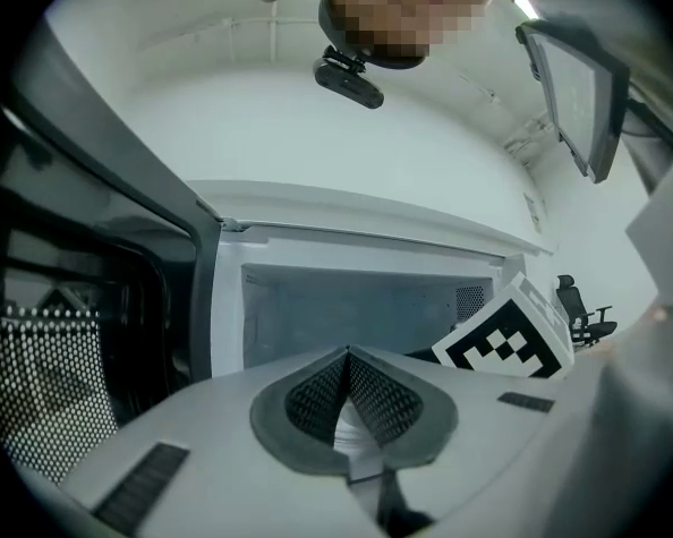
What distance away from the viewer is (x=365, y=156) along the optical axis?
0.834 metres

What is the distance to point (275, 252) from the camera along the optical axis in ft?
0.438

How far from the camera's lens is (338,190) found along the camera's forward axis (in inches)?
30.31

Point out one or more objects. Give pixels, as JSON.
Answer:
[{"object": "dark door window", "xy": [47, 350]}]

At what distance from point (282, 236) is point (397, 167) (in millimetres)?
1010

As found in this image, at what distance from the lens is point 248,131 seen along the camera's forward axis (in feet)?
2.377

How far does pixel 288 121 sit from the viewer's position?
781 mm

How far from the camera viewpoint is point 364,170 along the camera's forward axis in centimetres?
81.6

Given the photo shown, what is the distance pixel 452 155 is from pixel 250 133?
4.603 ft

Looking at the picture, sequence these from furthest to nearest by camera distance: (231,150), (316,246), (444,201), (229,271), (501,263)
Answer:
1. (444,201)
2. (231,150)
3. (501,263)
4. (316,246)
5. (229,271)

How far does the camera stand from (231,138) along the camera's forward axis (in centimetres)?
70.1

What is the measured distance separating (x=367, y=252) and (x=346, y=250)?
1.9cm

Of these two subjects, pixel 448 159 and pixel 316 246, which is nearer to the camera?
pixel 316 246

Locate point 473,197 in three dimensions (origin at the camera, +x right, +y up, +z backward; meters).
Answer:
(0.988, 0.521, -0.983)

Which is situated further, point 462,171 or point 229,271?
point 462,171

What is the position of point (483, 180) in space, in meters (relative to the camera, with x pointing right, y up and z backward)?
(1.230, 0.748, -1.066)

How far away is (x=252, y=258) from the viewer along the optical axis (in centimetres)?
12.4

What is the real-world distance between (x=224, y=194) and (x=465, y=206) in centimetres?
145.6
